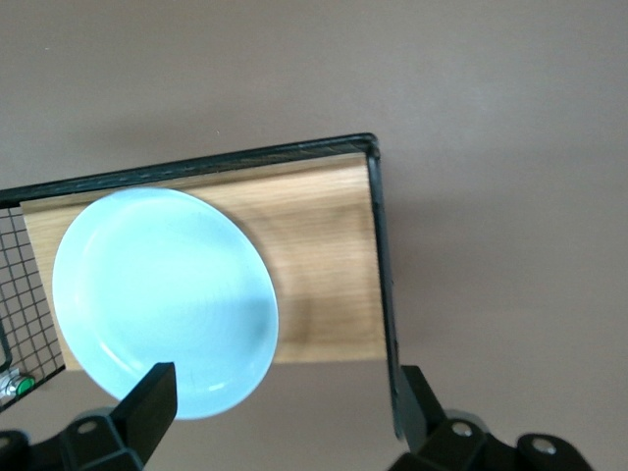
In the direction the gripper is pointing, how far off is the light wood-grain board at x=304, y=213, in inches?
Looking down the gripper's axis, the fingertips are behind the light wood-grain board by 5 in.
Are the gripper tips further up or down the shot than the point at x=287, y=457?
The gripper tips are further up in the shot.
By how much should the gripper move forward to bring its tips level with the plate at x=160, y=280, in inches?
For the fingertips to be even with the plate, the arm must advance 5 in.
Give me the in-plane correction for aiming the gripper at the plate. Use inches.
The lateral and vertical move bringing the gripper in line with the plate is 4 in to the left and 0 in up.
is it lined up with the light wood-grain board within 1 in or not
no
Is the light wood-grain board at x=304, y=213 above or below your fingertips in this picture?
In the picture, the light wood-grain board at x=304, y=213 is above the fingertips.
